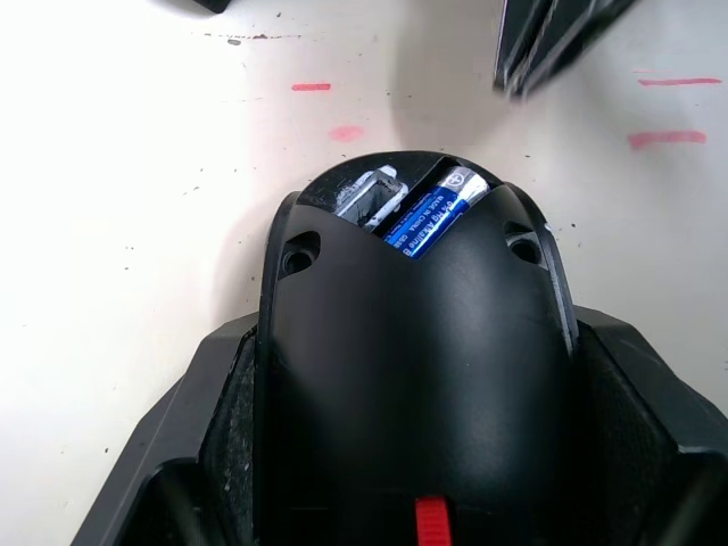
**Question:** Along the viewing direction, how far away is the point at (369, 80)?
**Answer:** ~13.1cm

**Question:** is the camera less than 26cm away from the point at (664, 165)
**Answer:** yes

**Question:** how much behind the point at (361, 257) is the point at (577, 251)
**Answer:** ~2.6cm

